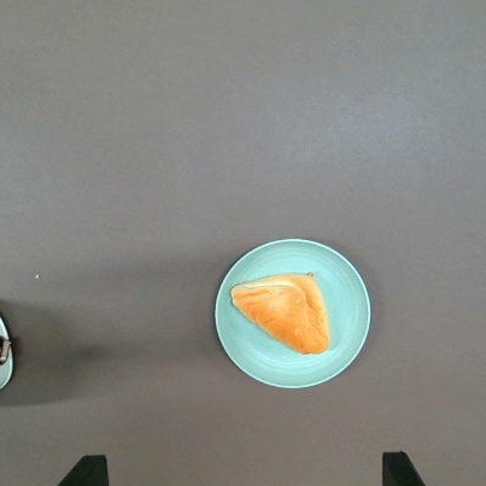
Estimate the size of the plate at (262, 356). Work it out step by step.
Actual size ≈ 20.0 cm
Opposite edges: (216, 313), (369, 313)
Apparent size = 369 − 216 = 153 px
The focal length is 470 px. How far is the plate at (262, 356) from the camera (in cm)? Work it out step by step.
Distance = focal length × actual size ÷ apparent size = 470 × 20.0 ÷ 153 = 61.4 cm
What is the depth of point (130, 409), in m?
0.652
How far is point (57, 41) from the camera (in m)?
0.556
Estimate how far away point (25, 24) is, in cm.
55.3
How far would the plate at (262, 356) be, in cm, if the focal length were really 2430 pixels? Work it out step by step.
Distance = focal length × actual size ÷ apparent size = 2430 × 20.0 ÷ 153 = 317.6 cm
